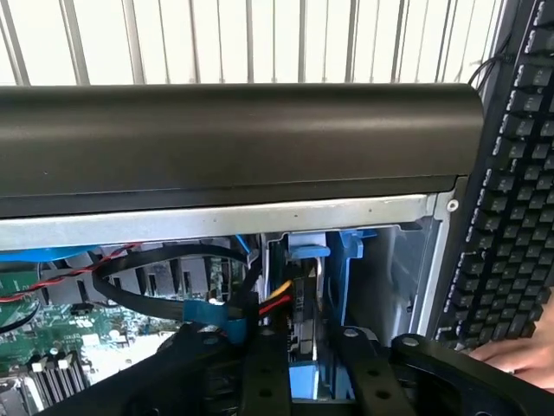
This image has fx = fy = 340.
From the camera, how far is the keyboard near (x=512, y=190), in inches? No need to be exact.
12 in.

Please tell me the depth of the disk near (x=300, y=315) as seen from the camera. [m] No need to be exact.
0.16 m.

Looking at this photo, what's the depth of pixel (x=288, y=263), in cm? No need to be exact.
15 cm.

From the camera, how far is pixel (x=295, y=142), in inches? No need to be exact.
4 in.

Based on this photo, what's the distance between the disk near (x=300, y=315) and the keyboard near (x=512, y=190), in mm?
252 mm.

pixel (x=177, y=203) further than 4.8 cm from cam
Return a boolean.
True

